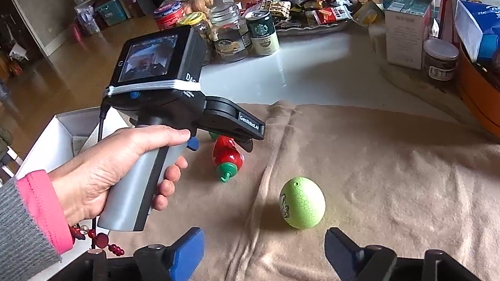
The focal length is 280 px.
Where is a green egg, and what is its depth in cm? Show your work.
Location: (302, 201)
Endpoints: (279, 205), (324, 199)
Apparent size = sqrt((324 - 279)**2 + (205 - 199)**2) = 45 px
Physical size ~ 4.6 cm
Distance = focal length * physical size / apparent size = 280 * 4.6 / 45 = 28.6 cm
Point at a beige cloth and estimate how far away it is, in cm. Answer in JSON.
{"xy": [412, 185], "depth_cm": 30.1}
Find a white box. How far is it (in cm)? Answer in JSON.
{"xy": [51, 151], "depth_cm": 42.4}
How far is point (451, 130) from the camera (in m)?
0.33
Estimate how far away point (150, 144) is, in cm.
20.6
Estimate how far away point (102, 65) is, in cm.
179.3
